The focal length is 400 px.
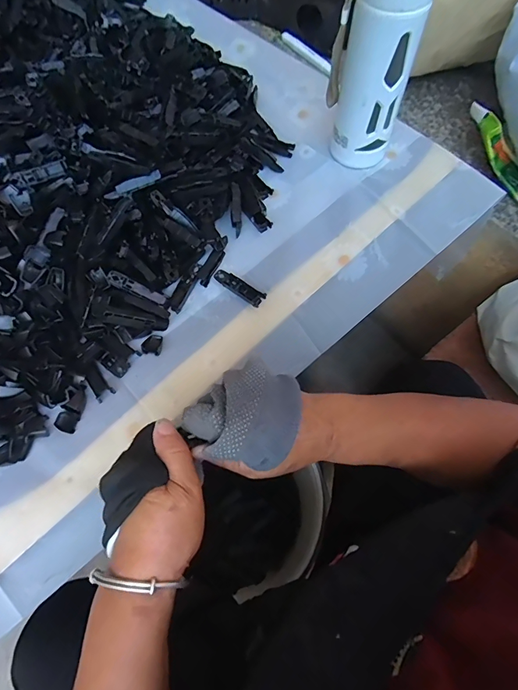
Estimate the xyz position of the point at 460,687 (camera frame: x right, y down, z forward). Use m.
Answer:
(0.096, 0.163, 0.189)

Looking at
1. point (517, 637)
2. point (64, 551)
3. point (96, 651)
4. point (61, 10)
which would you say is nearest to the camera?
point (517, 637)

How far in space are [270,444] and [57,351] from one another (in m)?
0.25

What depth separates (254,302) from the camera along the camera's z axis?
428mm

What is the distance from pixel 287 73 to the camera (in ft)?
1.94

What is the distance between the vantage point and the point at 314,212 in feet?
1.59

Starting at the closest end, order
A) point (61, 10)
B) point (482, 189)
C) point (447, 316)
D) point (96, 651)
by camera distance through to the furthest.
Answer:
point (96, 651), point (482, 189), point (61, 10), point (447, 316)

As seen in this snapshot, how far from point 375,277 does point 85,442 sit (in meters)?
0.36

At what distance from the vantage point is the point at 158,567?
255 mm

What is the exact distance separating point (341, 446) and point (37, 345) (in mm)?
307

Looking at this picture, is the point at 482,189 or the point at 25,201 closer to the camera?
the point at 25,201

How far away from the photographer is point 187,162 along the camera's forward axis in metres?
0.48

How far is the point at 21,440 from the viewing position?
1.236ft

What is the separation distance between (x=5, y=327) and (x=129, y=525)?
9.78 inches

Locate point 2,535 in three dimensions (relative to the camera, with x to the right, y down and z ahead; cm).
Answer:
(-22.6, 16.7, 34.8)

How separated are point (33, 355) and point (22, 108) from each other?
11.82 inches

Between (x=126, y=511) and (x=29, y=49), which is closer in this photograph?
(x=126, y=511)

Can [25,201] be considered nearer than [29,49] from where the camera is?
Yes

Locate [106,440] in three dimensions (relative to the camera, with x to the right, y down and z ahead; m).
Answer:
(-0.147, 0.092, 0.383)

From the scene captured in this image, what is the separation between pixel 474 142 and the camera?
0.65 m

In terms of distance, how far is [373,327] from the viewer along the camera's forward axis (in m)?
0.96

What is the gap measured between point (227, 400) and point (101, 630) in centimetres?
16.2

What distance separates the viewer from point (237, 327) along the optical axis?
42.2cm
